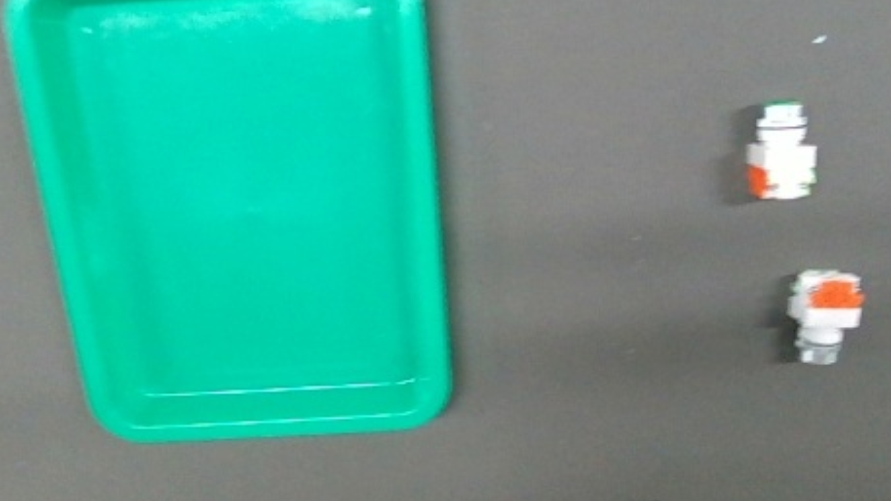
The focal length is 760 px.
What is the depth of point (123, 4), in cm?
49.5
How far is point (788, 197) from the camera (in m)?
0.530
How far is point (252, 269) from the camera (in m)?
0.547
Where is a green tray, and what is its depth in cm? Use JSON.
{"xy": [227, 106], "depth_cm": 51.4}
